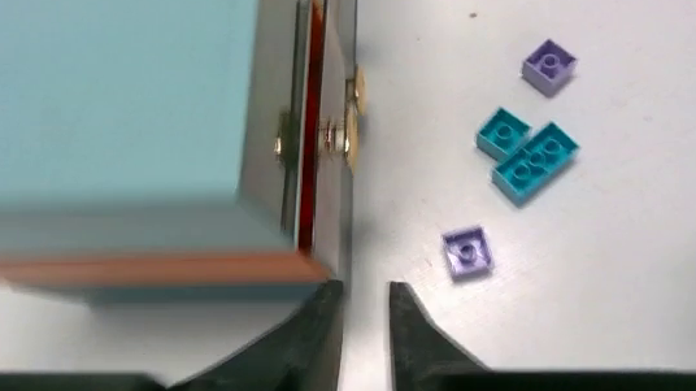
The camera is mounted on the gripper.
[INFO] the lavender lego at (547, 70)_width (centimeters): 3.7
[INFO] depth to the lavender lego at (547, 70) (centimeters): 42.5
